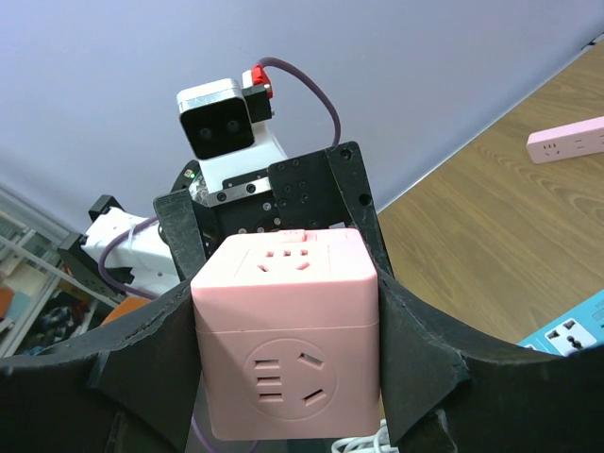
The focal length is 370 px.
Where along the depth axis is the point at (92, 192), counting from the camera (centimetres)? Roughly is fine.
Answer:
70 cm
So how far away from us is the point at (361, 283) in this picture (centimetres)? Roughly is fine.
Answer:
11 cm
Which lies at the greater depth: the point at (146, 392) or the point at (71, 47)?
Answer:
the point at (71, 47)
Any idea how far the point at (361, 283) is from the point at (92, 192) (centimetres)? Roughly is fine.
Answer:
73 cm
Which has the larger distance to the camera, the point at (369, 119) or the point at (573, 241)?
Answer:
the point at (369, 119)
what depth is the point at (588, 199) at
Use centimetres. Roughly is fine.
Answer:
49 cm
